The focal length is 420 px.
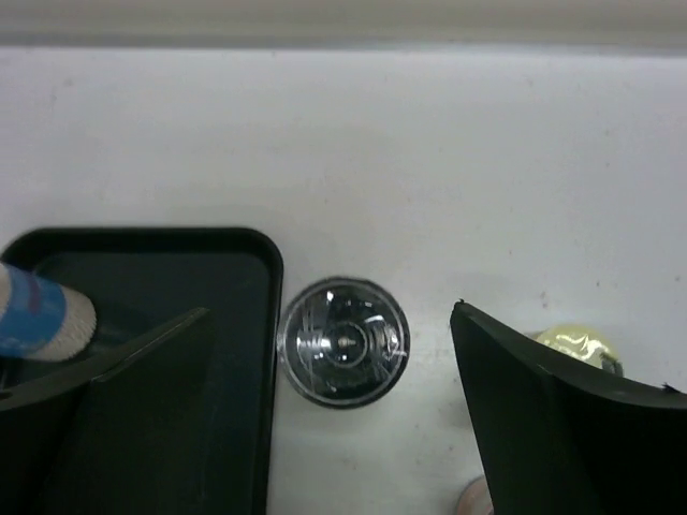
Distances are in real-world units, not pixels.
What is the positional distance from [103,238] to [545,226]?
36.8 centimetres

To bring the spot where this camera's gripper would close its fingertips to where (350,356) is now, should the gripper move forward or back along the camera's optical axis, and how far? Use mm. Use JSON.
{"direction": "forward", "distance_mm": 44}

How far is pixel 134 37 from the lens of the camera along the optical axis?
17.57 inches

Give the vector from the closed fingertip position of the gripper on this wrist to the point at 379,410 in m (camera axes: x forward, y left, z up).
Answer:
(0.160, -0.030, -0.090)

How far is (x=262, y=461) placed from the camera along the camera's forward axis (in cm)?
29.5

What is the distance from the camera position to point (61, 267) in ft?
1.189

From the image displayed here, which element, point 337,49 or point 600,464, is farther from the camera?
point 337,49

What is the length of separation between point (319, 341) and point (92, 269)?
265 mm

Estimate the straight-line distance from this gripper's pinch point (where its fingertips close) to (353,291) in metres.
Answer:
0.055

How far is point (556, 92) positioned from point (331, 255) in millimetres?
260

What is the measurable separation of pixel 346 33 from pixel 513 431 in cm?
42.5

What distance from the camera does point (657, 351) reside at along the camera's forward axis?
30.9 centimetres

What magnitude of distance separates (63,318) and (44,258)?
0.293ft

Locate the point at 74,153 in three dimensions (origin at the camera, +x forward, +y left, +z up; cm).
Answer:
(40.1, 26.0, 10.3)

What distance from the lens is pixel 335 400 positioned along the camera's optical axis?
7.44 inches

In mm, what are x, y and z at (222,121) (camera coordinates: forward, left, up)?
(402, 117, 133)

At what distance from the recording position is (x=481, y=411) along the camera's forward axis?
0.386ft

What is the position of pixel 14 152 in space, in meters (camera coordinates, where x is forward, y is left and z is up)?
(0.407, 0.323, 0.106)

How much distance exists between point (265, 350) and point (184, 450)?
0.200m

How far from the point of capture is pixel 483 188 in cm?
36.1

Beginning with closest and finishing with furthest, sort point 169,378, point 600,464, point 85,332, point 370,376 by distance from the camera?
point 600,464 → point 169,378 → point 370,376 → point 85,332

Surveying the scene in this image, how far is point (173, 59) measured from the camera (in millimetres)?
432

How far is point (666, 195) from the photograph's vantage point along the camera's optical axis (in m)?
0.348

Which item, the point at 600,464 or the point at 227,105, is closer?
the point at 600,464

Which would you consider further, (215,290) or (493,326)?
(215,290)

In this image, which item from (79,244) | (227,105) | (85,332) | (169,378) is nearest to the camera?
(169,378)

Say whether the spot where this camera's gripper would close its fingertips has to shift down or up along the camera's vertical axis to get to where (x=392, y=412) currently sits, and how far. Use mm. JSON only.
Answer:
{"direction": "down", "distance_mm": 91}
